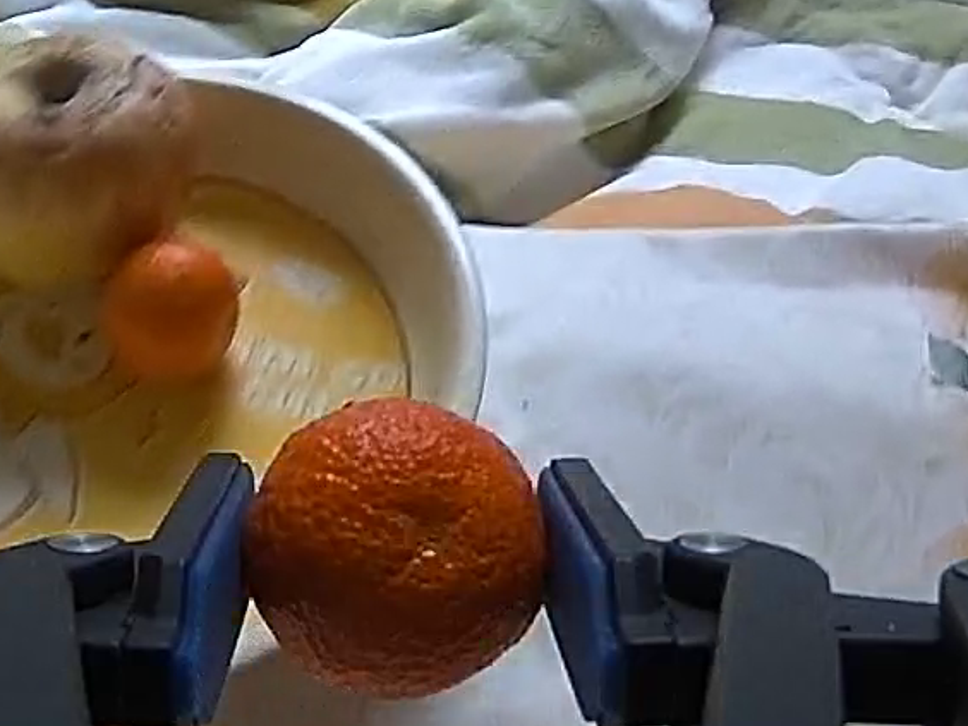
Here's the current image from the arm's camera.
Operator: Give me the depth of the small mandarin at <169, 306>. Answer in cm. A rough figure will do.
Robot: 31 cm
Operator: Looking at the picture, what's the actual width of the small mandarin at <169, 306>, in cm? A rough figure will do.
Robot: 4 cm
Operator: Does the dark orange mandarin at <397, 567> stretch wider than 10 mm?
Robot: yes
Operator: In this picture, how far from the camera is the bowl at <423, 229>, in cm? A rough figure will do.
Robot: 33 cm
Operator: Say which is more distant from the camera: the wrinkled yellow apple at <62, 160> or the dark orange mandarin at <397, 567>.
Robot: the wrinkled yellow apple
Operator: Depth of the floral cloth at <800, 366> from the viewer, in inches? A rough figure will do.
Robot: 13 in
